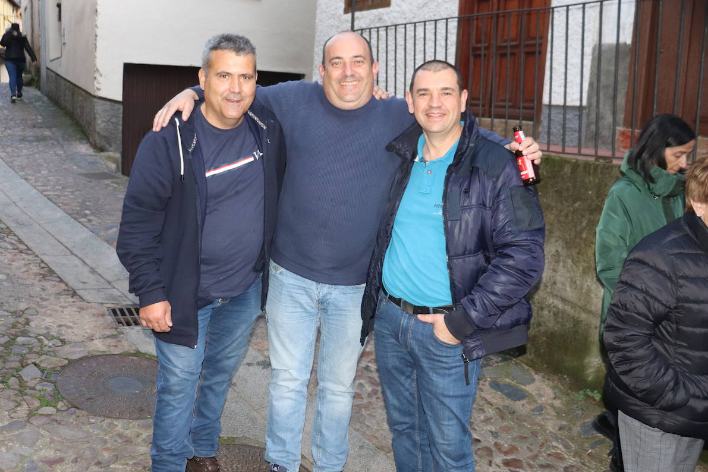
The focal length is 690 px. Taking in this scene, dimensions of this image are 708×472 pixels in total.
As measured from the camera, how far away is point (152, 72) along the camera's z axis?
11.4 meters

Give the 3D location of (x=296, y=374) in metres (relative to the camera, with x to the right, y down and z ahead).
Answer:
(-0.26, 0.64, 3.16)

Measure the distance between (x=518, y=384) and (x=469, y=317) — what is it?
2.74 meters

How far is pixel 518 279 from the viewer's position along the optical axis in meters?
2.51

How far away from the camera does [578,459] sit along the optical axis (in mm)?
4038

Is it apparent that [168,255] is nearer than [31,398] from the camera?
Yes

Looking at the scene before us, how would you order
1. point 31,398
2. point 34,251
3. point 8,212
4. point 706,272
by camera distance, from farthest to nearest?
1. point 8,212
2. point 34,251
3. point 31,398
4. point 706,272

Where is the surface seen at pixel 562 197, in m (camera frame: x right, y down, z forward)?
(1.56, -0.29, 5.15)

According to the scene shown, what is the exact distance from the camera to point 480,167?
2610mm

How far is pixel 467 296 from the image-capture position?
256 centimetres

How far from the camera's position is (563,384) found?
507 cm

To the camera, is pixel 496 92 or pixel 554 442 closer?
pixel 554 442

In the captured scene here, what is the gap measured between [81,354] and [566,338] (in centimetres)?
345

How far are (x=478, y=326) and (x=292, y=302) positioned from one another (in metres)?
0.92

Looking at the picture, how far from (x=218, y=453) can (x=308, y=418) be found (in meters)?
0.68

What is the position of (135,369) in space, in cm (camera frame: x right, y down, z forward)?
(-143, 88, 451)

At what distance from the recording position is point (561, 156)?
206 inches

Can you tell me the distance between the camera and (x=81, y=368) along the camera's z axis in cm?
441

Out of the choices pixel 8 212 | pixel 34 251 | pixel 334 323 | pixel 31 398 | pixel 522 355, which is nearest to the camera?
pixel 334 323

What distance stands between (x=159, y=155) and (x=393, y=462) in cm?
216

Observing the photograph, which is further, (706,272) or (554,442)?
(554,442)

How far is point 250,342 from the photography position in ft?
16.9

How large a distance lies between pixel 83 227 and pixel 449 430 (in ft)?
19.4
